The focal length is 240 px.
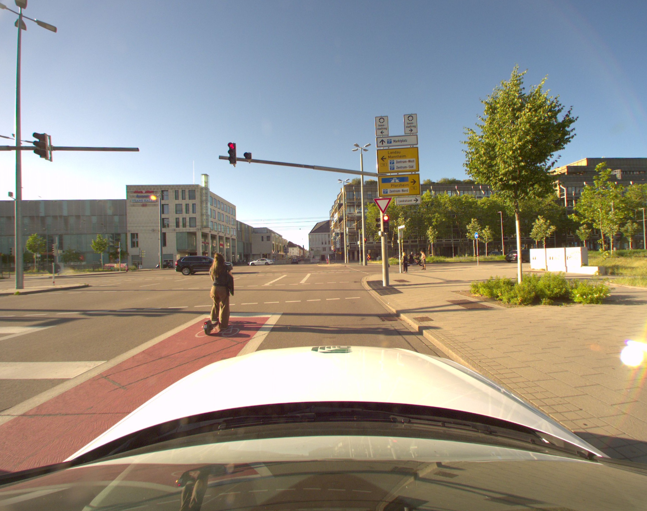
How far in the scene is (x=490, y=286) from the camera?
7106 millimetres

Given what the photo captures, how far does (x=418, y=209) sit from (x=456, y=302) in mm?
55565

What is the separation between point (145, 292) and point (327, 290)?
316 inches

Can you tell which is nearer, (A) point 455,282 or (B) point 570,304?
(B) point 570,304

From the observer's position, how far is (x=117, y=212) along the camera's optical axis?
60.3 metres

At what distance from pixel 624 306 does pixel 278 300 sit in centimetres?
877

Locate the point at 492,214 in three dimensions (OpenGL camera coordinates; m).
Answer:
(40.60, 9.53, -59.62)

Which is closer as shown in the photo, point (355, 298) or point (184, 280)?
point (355, 298)

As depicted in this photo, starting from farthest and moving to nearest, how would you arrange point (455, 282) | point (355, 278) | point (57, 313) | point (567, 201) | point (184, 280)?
point (567, 201)
point (184, 280)
point (355, 278)
point (455, 282)
point (57, 313)

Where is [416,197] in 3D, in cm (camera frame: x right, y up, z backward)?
(404, 255, -1103)

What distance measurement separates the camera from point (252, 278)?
56.7 ft

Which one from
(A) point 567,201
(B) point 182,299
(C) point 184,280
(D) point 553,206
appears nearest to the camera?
(B) point 182,299

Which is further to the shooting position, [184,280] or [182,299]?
[184,280]

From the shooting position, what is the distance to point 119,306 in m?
7.69

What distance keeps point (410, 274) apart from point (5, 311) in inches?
704

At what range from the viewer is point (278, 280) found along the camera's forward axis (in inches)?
594

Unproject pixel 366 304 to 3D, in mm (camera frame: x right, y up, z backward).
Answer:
(1189, -1528, -7449)

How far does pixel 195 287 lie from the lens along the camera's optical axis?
12.5 metres

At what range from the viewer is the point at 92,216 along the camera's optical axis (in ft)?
196

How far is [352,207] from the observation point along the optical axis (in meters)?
67.3

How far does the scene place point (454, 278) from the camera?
13.0 meters

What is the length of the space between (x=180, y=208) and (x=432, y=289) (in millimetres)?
67604

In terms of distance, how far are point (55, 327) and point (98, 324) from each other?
2.56 ft
